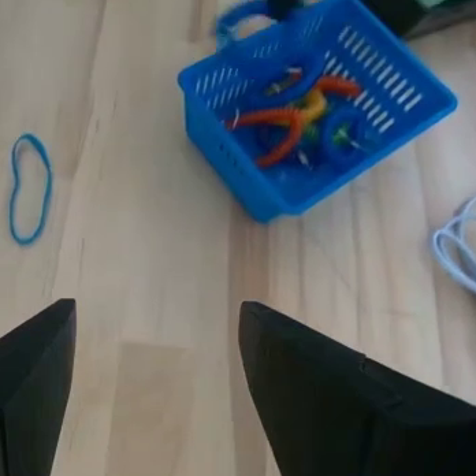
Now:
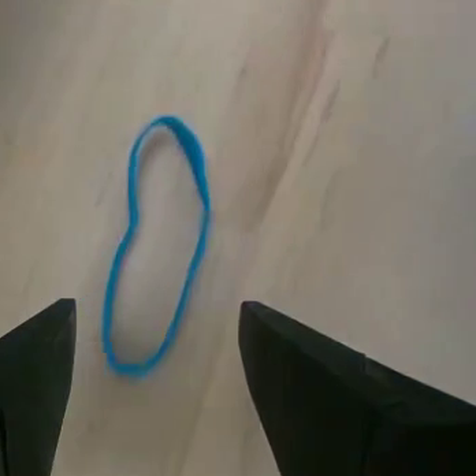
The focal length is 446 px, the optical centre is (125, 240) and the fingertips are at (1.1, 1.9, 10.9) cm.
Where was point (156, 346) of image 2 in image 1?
[34, 229]
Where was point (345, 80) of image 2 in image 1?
[102, 113]
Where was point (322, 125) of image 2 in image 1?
[95, 134]
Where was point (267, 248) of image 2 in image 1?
[77, 185]
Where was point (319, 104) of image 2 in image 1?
[93, 124]
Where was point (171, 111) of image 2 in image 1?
[28, 131]
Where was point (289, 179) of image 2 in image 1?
[84, 158]
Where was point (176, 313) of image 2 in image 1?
[41, 217]
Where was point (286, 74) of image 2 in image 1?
[77, 112]
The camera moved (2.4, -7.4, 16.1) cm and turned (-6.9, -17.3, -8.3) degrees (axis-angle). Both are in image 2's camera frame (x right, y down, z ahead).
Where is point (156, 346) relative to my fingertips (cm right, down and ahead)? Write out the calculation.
In image 1: (34, 229)
Lens distortion: small
With the camera's turn undone = (34, 229) rotated by (6.9, 17.3, 8.3) degrees = (176, 172)
Parallax in y = 172 − 346 = -174 px
Pixels from centre = 172 − 240 = -68 px
Depth = (focal length × move down − pixels from centre × move ahead) ÷ parallax = (446 × (-7.4) − (-68) × 16.1) ÷ (-174) = (-3300.4 − (-1094.8)) ÷ (-174) = -2205.6 ÷ (-174) = 12.7 cm
Right of the camera = (x − centre x) × depth ÷ focal length = (156 − 125) × 12.7 ÷ 446 = 0.9 cm
Down from the camera = (y − centre y) × depth ÷ focal length = (346 − 240) × 12.7 ÷ 446 = 3.0 cm
Offset = (right, down, depth) − fingertips = (0.9, 3.0, 12.7) − (1.1, 1.9, 10.9) = (-0.2, 1.1, 1.8) cm
Between the fingers? maybe
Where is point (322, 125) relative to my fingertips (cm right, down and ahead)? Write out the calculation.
In image 1: (95, 134)
Lens distortion: small
With the camera's turn undone = (95, 134) rotated by (6.9, 17.3, 8.3) degrees = (254, 77)
Parallax in x = 254 − 322 = -68 px
Pixels from centre = 254 − 125 = 129 px
Depth = (focal length × move right − pixels from centre × move ahead) ÷ parallax = (446 × 2.4 − 129 × 16.1) ÷ (-68) = (1070.4 − 2076.9) ÷ (-68) = -1006.5 ÷ (-68) = 14.8 cm
Right of the camera = (x − centre x) × depth ÷ focal length = (322 − 125) × 14.8 ÷ 446 = 6.5 cm
Down from the camera = (y − centre y) × depth ÷ focal length = (125 − 240) × 14.8 ÷ 446 = -3.8 cm
Offset = (right, down, depth) − fingertips = (6.5, -3.8, 14.8) − (1.1, 1.9, 10.9) = (5.4, -5.7, 3.9) cm
Between the fingers? no
